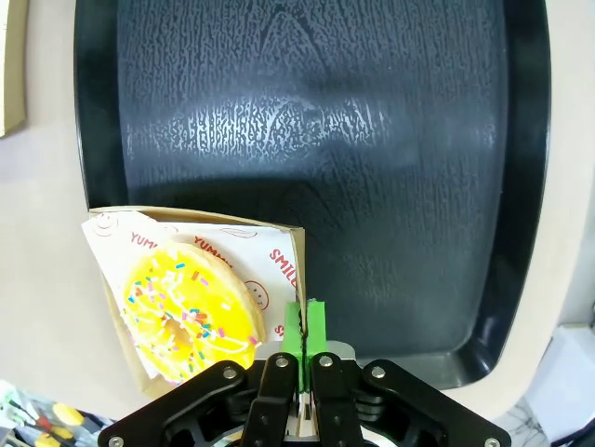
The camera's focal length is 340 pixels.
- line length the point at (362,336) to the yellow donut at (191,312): 5.3 inches
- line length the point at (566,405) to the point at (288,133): 67.9 inches
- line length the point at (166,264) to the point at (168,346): 1.9 inches
